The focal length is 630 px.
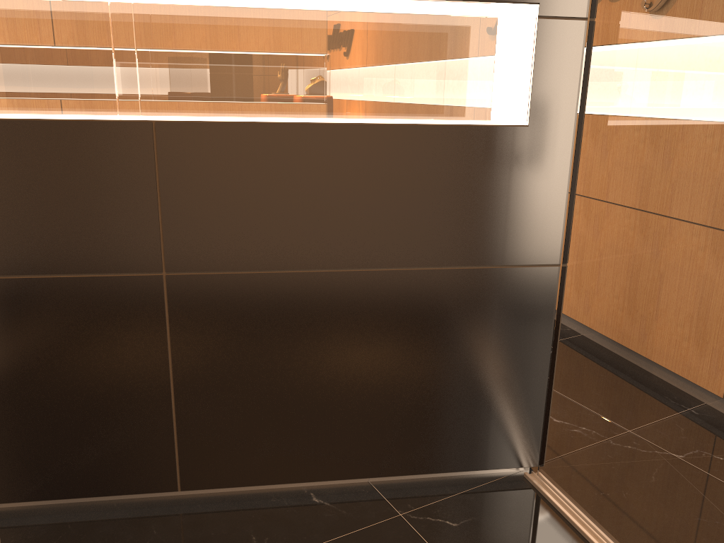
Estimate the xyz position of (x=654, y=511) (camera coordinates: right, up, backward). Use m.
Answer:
(0.94, -0.77, -2.02)

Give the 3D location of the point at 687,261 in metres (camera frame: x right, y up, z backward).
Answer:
(0.95, 0.03, -1.82)

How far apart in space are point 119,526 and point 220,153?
4.64 ft

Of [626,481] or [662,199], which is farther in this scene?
[626,481]

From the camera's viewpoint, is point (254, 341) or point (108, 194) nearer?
point (108, 194)

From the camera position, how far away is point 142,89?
2.02 m

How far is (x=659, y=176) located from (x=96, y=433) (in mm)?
2119

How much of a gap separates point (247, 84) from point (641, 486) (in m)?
1.85

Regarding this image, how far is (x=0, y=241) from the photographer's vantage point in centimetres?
208

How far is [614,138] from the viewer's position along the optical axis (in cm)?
207

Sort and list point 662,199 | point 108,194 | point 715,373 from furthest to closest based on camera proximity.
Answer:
point 108,194
point 662,199
point 715,373

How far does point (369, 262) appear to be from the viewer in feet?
7.49

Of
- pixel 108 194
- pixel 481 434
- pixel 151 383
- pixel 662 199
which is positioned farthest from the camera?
pixel 481 434

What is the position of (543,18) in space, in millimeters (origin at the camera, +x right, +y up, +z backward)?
(618, 861, -2136)

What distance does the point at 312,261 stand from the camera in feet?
7.38

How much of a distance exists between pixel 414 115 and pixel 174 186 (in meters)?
0.85

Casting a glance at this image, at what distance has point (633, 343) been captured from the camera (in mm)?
2049

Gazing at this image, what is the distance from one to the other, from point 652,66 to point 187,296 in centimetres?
168

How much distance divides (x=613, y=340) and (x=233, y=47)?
160cm

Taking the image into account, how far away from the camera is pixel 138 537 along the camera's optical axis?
225 cm

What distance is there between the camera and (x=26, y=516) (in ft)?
7.71

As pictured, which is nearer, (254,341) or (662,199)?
(662,199)

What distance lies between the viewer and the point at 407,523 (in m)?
2.35
